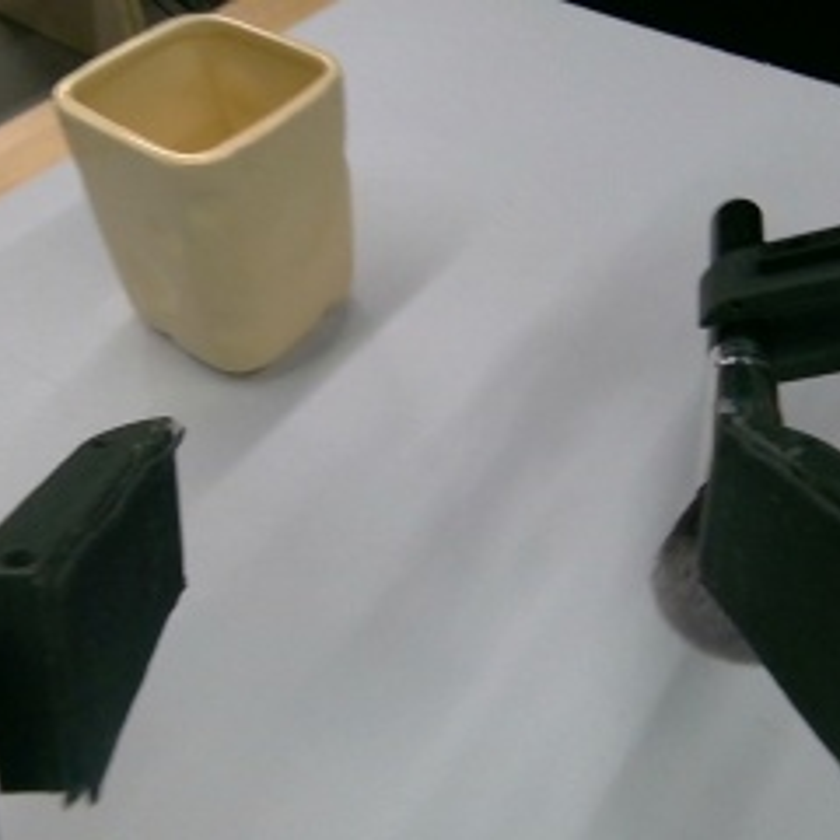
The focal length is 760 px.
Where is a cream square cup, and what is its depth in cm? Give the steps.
Pixel: (201, 113)
Opposite edges: (101, 235), (345, 147)
Size in pixels = √((345 - 101)² + (235 - 147)²) = 259 px
Physical size ≈ 10.1 cm
Depth = focal length × physical size / size in pixels = 760 × 10.1 / 259 = 29.6 cm
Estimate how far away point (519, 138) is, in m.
0.427
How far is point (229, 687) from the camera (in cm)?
24.8
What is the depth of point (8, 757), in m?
0.069
